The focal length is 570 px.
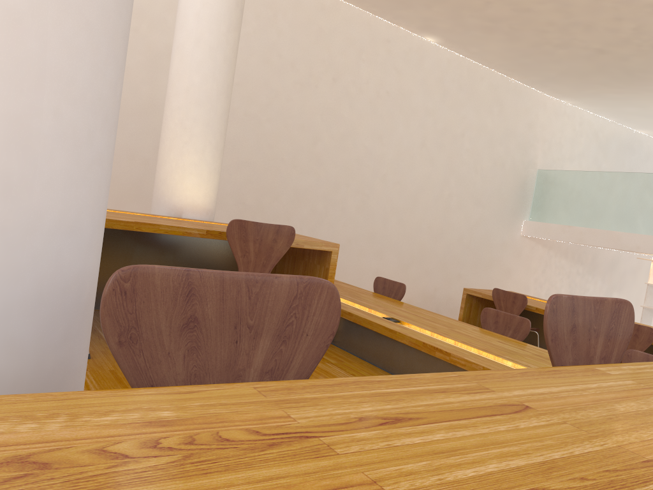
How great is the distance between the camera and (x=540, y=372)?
2.93 feet

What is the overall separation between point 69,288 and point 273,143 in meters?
5.14

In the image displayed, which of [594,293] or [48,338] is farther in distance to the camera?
[594,293]

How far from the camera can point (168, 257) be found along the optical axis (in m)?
3.59

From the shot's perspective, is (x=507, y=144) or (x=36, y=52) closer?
(x=36, y=52)

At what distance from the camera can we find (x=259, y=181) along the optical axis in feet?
19.3

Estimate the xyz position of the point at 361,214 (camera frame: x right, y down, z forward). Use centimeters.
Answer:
(41, -36, 665)

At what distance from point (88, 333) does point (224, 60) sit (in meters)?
3.04

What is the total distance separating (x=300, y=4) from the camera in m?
5.85

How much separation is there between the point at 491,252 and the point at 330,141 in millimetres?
3155

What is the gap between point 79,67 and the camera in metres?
0.83

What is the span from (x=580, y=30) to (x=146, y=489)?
6680 mm

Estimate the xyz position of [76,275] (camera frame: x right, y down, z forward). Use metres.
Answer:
(-0.40, 0.05, 0.89)

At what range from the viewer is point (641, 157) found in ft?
32.3

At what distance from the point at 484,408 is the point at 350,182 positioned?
5.91m

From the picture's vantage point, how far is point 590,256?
30.8 ft

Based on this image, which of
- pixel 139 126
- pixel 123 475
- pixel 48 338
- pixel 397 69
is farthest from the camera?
pixel 397 69

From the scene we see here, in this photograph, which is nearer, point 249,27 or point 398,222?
point 249,27

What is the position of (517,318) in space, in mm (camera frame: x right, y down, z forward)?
(1212, 467, 3588)

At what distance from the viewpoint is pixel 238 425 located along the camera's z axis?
0.51m

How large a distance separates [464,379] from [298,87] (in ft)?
18.1

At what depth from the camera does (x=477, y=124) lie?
751 cm

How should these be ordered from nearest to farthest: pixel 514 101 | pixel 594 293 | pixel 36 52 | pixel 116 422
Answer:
pixel 116 422, pixel 36 52, pixel 514 101, pixel 594 293
